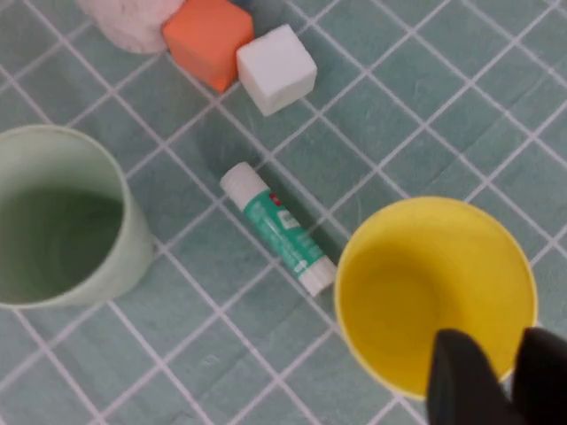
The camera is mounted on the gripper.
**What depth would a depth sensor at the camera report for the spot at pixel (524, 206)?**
Around 31.9 centimetres.

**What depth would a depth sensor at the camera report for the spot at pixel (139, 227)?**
Around 24.9 centimetres.

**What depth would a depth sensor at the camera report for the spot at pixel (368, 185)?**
Around 32.2 centimetres.

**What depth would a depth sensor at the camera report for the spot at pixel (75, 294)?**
Around 21.5 centimetres.

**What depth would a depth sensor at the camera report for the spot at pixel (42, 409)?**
Around 28.6 centimetres.

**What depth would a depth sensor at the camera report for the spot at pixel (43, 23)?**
Around 34.6 centimetres.

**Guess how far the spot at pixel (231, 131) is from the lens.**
Around 32.9 centimetres.

